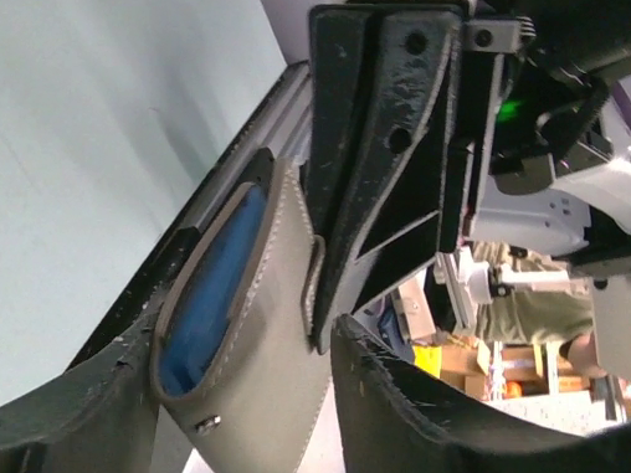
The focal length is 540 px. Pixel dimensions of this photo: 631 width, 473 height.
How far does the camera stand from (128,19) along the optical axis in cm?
42.9

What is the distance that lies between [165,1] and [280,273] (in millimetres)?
416

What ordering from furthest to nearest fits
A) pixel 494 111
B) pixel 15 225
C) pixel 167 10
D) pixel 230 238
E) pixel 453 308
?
pixel 453 308, pixel 167 10, pixel 15 225, pixel 494 111, pixel 230 238

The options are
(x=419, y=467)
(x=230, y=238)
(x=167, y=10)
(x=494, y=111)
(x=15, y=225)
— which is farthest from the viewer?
(x=167, y=10)

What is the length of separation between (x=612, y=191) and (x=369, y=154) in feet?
0.929

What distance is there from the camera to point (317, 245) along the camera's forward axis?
7.39 inches

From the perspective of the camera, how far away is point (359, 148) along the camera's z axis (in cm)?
20.3

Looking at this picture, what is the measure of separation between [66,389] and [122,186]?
33.5 centimetres

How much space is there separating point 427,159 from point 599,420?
421.8cm

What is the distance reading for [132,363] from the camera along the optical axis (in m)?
0.101

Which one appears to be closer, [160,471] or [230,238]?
[230,238]

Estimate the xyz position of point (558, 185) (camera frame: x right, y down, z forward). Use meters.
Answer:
(0.172, -0.036, 0.404)

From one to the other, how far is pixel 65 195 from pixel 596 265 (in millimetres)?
460

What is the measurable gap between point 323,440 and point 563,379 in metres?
3.965

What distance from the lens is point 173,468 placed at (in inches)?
15.65

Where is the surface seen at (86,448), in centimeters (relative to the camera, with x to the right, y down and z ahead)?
(-3.2, 2.9, 7.0)

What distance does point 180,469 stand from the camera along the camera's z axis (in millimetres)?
404

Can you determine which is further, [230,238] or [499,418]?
[230,238]

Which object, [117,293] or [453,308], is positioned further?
[453,308]

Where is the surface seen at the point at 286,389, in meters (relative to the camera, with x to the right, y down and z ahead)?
(-0.010, 0.049, 0.169)

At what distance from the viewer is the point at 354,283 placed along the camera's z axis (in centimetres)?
20.6

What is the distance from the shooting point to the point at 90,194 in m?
0.365

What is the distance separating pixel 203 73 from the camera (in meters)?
0.519
